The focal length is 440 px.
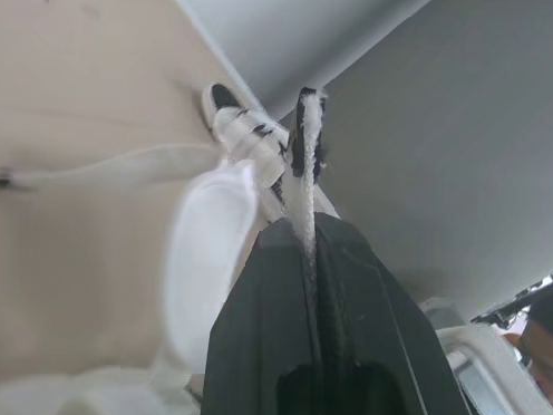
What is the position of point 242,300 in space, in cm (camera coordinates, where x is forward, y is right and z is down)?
(6.8, -0.5, 1.4)

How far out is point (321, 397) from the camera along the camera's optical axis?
2.46 inches

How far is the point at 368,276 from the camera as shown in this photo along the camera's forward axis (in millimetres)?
70

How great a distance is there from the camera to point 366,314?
64mm

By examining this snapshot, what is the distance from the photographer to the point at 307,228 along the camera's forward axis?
8.1 cm

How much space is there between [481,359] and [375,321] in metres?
0.125

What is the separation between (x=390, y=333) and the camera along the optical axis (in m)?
0.062

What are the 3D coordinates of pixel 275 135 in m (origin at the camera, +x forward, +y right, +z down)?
(0.524, 0.000, -0.085)

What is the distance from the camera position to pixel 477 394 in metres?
0.162

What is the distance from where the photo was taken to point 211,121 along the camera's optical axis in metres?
0.543

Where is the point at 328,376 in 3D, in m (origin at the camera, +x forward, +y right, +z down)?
(0.063, 0.008, 0.025)

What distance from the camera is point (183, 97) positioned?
0.592 m

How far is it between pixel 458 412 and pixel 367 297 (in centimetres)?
1.9

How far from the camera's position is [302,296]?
0.217 ft
